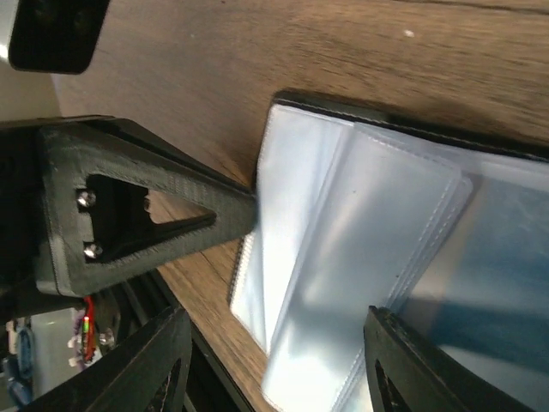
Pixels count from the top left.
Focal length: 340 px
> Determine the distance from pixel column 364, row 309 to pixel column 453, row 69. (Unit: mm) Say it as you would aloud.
seventy-six millimetres
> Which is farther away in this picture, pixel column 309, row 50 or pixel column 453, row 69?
pixel column 309, row 50
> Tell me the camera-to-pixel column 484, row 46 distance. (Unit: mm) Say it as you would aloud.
eighty-seven millimetres
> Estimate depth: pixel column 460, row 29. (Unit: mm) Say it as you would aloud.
ninety-one millimetres
